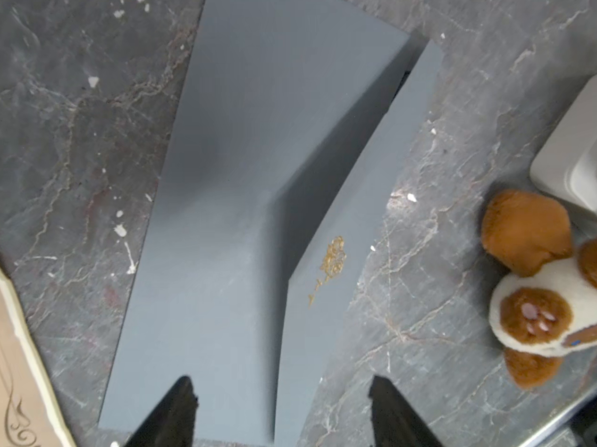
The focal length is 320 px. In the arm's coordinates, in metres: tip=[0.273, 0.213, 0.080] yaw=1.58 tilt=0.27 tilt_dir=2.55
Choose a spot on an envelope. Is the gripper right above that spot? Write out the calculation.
Envelope: at (310, 84)
Going straight down, the gripper lands at: (269, 282)
Error right in the image ≈ 0.019 m
Error up in the image ≈ 0.089 m
Image right, in the arm's axes = (cos(yaw), sin(yaw)) = (cos(1.58), sin(1.58)) = (-0.009, 1.000)
Image up, in the arm's axes = (-sin(yaw), cos(yaw)) = (-1.000, -0.009)
Move = error right × image right + error up × image up = 0.019 × (-0.009, 1.000) + 0.089 × (-1.000, -0.009) = (-0.089, 0.018) m
Goal = tip + move = (0.273, 0.213) + (-0.089, 0.018) = (0.184, 0.231) m
Distance to move = √((-0.089)² + 0.018²) = 0.091 m
Lined up (within 0.02 m)? 0.091 ≥ 0.02, so no
